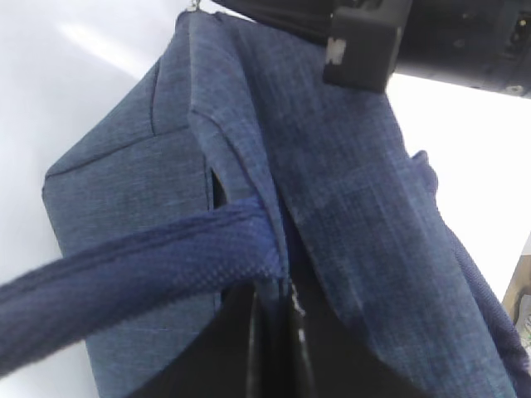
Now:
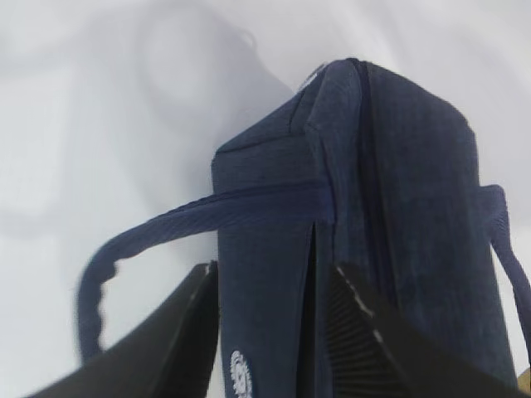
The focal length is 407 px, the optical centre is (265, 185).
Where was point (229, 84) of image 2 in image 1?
[55, 103]
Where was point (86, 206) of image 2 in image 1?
out of view
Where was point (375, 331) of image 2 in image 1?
on the gripper
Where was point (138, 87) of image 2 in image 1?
out of view
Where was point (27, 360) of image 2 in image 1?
out of view
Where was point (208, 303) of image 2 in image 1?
on the gripper
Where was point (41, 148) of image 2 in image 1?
out of view
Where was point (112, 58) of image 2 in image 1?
out of view
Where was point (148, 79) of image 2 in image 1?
out of view
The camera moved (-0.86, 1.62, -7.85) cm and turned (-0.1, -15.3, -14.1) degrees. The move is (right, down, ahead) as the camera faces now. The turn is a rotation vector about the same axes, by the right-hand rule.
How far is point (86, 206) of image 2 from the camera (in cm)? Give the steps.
Same point in image 1: out of view, so can't triangulate
Depth by eye ≈ 28.4 cm
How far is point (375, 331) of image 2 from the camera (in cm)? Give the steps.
Same point in image 1: it moves with the camera, so can't triangulate
Depth by eye ≈ 8.1 cm
